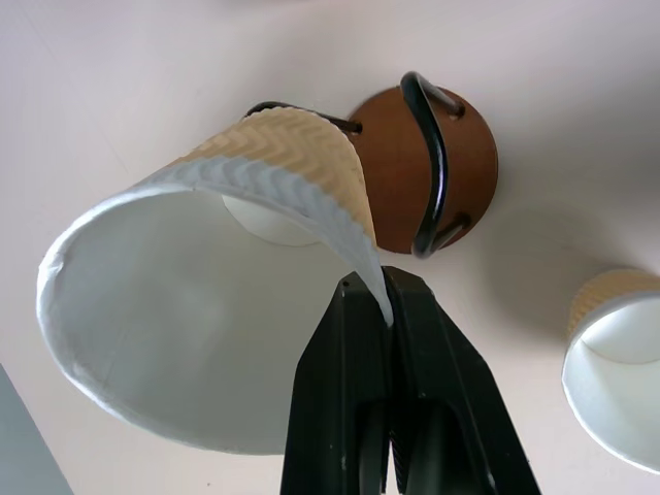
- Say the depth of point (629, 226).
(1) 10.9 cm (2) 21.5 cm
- 2
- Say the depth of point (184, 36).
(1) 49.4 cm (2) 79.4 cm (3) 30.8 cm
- 3
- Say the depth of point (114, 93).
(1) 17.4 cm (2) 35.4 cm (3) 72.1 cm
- 2
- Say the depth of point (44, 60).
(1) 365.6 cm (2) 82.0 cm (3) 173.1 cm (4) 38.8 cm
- 4
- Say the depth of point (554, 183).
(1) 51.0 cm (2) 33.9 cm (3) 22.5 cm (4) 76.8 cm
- 3
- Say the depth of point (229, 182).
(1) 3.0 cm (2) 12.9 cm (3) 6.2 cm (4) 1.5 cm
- 3
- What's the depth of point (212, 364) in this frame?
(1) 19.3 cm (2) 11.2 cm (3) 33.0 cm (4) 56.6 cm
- 2
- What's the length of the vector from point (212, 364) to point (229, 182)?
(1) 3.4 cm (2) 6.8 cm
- 2
